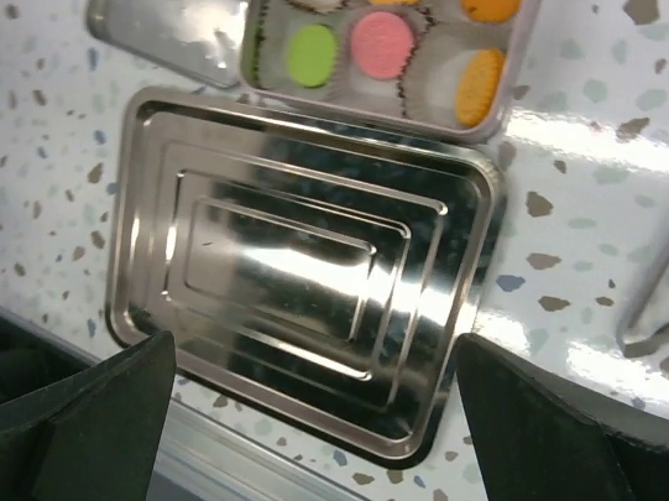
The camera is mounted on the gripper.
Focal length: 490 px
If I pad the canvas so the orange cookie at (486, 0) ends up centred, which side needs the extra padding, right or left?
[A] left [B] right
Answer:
[B]
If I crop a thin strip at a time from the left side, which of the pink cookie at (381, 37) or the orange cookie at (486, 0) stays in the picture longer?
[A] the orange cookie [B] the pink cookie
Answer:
[A]
